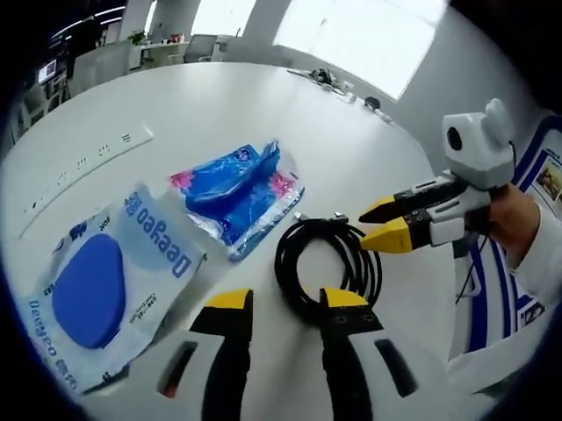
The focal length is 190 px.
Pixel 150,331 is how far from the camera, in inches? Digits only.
2.9

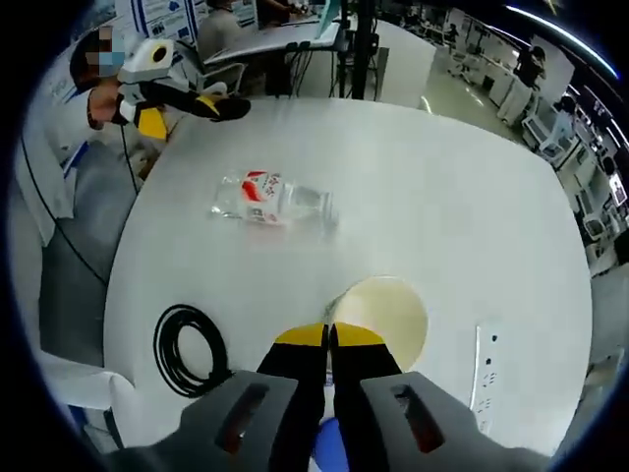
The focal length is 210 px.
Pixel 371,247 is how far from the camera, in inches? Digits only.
9.5

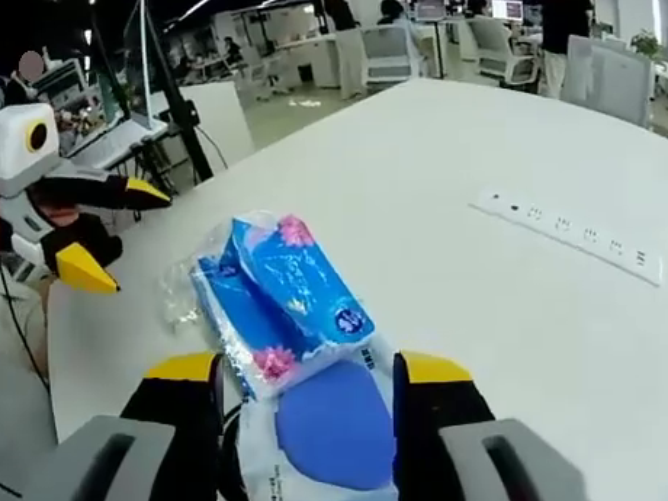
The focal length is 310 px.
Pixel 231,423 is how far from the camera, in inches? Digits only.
8.2

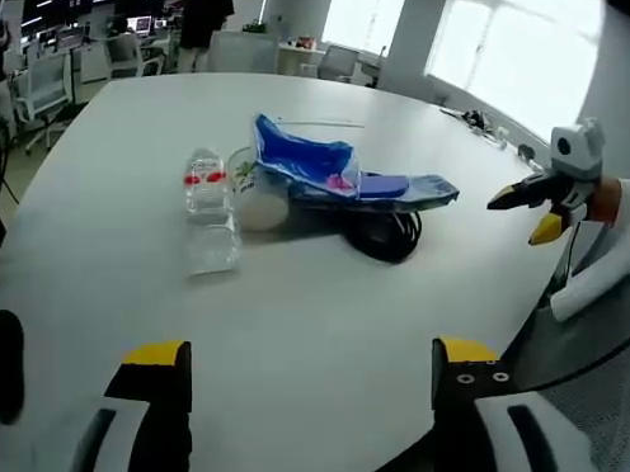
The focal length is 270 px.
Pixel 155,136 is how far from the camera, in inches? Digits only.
15.7

